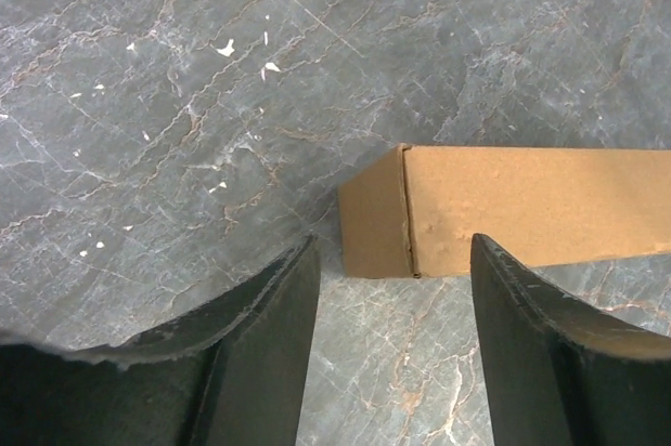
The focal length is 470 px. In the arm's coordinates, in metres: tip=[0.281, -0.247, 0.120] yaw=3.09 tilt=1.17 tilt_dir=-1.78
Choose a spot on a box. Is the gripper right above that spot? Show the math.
Box: pixel (569, 205)
Where the gripper would land: (324, 272)
Error right in the picture ≈ 0.087 m
Error up in the picture ≈ 0.023 m
Picture right, in the arm's axes = (cos(yaw), sin(yaw)) = (cos(3.09), sin(3.09)) = (-0.999, 0.052)
Picture up, in the arm's axes = (-sin(yaw), cos(yaw)) = (-0.052, -0.999)
Move = error right × picture right + error up × picture up = 0.087 × (-0.999, 0.052) + 0.023 × (-0.052, -0.999) = (-0.088, -0.018) m
Target = tip + move = (0.281, -0.247) + (-0.088, -0.018) = (0.193, -0.265) m
Distance to move = √((-0.088)² + (-0.018)²) = 0.090 m
Lined up (within 0.02 m)? 0.090 ≥ 0.02, so no
